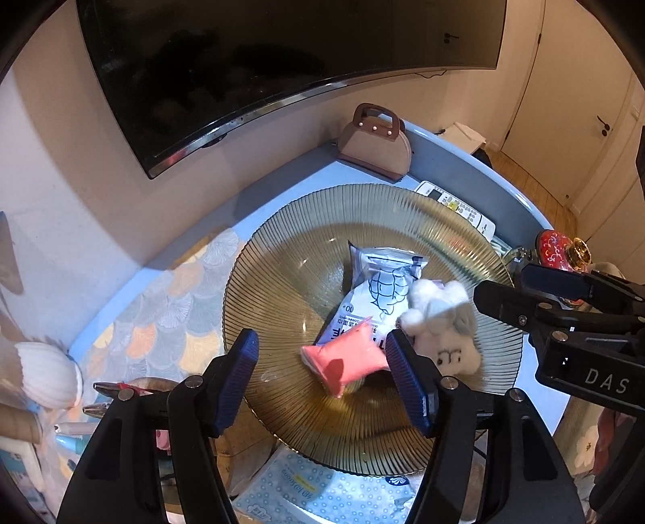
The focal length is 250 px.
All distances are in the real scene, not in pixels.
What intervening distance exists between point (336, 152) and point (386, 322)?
30.6 centimetres

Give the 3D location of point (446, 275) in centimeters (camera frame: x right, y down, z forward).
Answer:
(14.7, 0.8, 26.2)

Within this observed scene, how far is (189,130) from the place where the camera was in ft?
0.47

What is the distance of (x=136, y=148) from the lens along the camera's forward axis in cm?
12.1

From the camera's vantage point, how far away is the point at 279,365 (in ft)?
0.66

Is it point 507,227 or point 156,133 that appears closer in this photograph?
point 156,133

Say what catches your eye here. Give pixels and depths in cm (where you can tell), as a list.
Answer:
- pink soft packet [347, 361]: 17.9 cm
- ribbed amber glass plate [282, 258]
- white shell [44, 375]
- white plush toy [442, 323]: 18.1 cm
- tissue pack [323, 484]
- small beige handbag [375, 145]: 31.9 cm

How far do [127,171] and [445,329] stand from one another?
1.165ft

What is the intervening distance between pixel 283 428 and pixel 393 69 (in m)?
0.39

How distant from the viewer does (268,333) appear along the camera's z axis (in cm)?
21.2

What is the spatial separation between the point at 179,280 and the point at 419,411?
0.30 m

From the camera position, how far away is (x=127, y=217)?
9.13 inches

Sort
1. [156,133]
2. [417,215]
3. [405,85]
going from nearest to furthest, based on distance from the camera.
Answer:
[156,133] → [417,215] → [405,85]

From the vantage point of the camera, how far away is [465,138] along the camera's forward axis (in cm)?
71.0

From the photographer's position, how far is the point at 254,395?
0.508ft

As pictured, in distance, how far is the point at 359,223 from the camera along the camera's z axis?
280 mm

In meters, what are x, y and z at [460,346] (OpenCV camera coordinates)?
(0.117, 0.065, 0.175)

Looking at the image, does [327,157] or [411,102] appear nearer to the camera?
[327,157]
